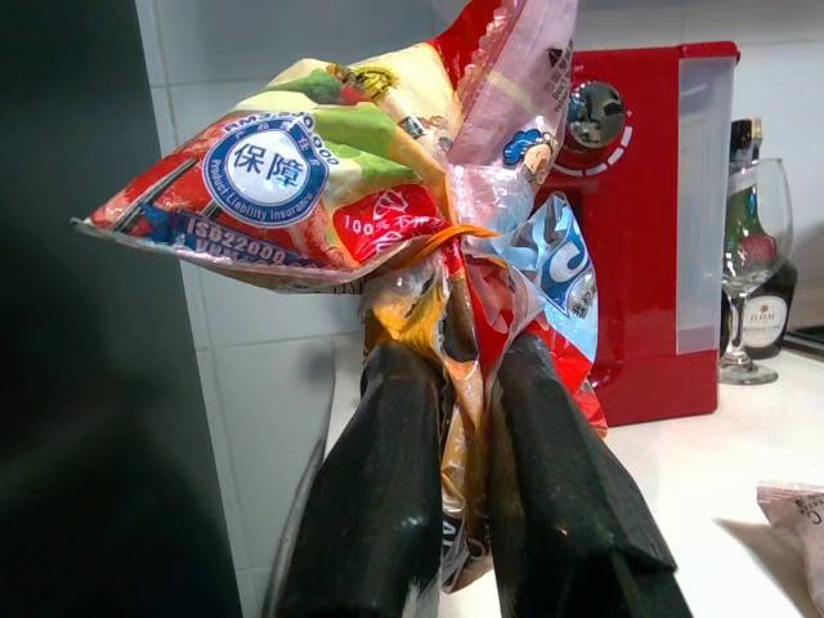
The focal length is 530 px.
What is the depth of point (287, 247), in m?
0.084
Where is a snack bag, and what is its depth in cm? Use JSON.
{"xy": [381, 179], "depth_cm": 9.6}
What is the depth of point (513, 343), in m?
0.091
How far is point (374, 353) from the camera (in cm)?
9.0
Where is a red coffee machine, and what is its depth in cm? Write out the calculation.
Location: (639, 173)
Endpoints: (625, 422), (648, 49)
Size in pixels = √((648 - 625)² + (422 - 49)²) = 374 px
Physical size ≈ 26.6 cm
Distance from the camera = focal length × physical size / size in pixels = 530 × 26.6 / 374 = 37.7 cm
